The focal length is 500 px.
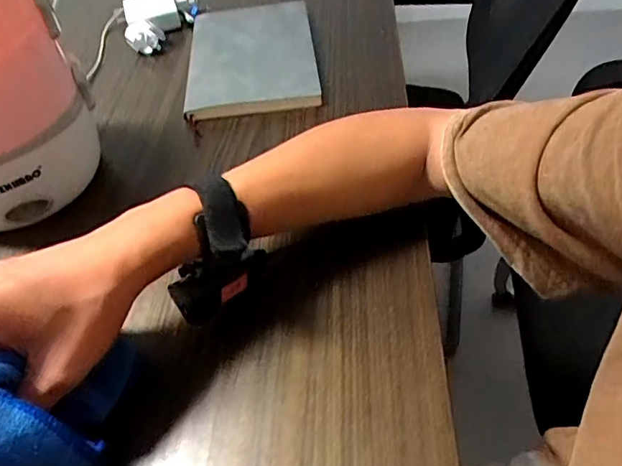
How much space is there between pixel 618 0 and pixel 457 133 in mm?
430

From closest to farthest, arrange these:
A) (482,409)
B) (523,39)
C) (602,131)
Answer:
(602,131) → (523,39) → (482,409)

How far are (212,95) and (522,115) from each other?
0.361m

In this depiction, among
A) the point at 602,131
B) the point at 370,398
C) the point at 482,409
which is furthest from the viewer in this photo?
the point at 482,409

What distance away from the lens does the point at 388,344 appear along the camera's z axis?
344 mm

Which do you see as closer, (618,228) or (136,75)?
(618,228)

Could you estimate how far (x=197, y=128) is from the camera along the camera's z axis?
0.510 m

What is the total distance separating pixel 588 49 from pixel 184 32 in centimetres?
53.0

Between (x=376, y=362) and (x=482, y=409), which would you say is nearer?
(x=376, y=362)

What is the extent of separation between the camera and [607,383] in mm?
308

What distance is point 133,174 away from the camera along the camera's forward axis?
1.649ft

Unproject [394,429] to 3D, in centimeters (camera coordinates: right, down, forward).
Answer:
(5.1, 12.0, 30.8)

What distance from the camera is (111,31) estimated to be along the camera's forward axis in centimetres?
63.7

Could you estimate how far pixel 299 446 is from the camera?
0.302 meters

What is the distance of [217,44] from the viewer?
59.0 cm

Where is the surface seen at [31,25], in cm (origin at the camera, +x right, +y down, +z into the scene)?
(-21.4, -15.8, 37.9)

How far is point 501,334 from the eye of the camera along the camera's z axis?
1361mm

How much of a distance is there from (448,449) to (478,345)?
3.783 ft

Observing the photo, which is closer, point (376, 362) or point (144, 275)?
point (144, 275)

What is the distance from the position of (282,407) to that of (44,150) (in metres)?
0.287

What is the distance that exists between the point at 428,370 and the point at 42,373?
229 millimetres

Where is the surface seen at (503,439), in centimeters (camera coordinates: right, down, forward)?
(56.1, 60.3, 147.4)

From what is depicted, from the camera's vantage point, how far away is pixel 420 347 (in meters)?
0.340
